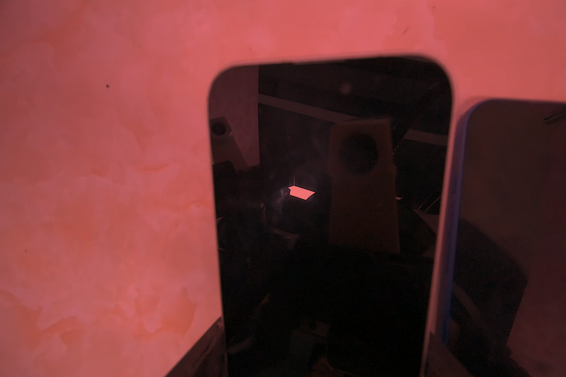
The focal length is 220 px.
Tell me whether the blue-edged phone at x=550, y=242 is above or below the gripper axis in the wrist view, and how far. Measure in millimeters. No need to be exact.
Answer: Roughly 33 millimetres up.
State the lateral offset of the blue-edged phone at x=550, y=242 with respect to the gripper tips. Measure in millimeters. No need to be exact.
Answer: About 96 millimetres to the right, I think.
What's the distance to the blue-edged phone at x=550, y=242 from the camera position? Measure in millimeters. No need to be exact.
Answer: 90 millimetres, roughly.
